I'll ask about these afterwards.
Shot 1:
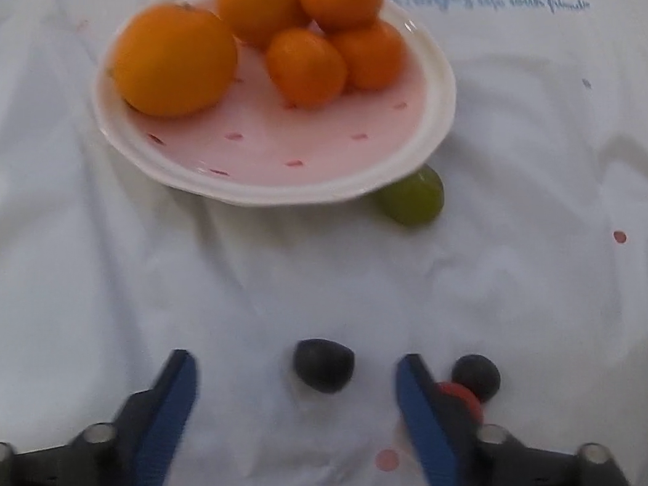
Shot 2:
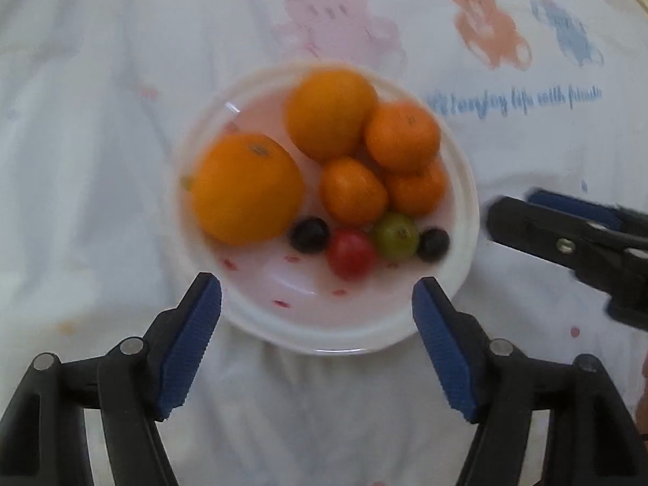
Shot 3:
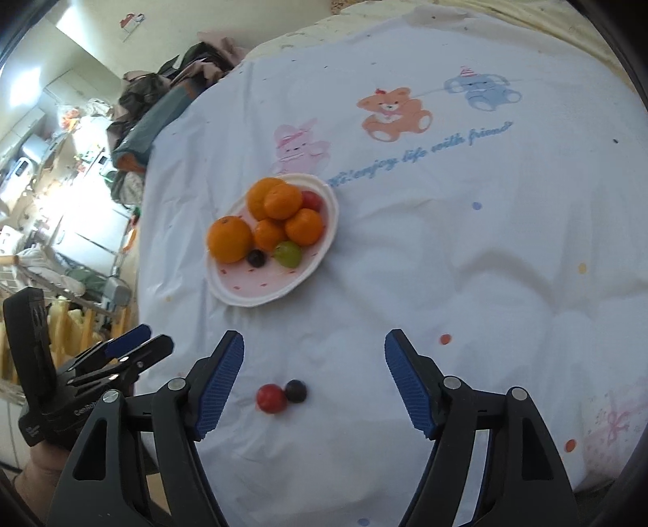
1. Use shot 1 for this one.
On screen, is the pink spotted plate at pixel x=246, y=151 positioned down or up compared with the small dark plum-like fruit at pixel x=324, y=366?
up
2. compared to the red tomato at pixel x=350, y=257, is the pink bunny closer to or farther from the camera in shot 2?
farther
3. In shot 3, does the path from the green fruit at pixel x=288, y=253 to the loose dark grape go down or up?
down
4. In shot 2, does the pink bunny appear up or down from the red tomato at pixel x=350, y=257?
up
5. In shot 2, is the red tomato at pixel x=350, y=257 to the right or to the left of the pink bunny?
left
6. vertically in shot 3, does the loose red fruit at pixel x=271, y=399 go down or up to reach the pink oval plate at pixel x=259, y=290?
up
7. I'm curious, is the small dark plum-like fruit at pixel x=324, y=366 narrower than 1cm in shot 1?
no
